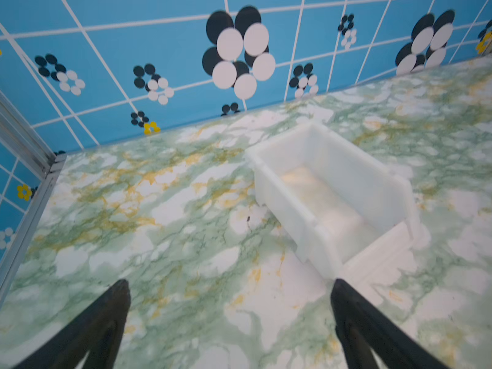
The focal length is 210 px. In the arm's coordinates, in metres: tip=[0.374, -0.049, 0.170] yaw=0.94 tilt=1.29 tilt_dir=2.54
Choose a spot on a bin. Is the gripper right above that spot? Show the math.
Bin: pixel (332, 198)
Going straight down, the gripper lands at: (242, 354)
Error right in the image ≈ 0.144 m
Error up in the image ≈ 0.162 m
Image right, in the arm's axes = (cos(yaw), sin(yaw)) = (cos(0.94), sin(0.94)) = (0.590, 0.808)
Image up, in the arm's axes = (-sin(yaw), cos(yaw)) = (-0.808, 0.590)
Move = error right * image right + error up * image up = 0.144 * (0.590, 0.808) + 0.162 * (-0.808, 0.590) = (-0.046, 0.212) m
Target = tip + move = (0.374, -0.049) + (-0.046, 0.212) = (0.328, 0.163) m
Distance to move = sqrt((-0.046)^2 + 0.212^2) = 0.217 m
Lined up (within 0.02 m)? 0.217 >= 0.02, so no
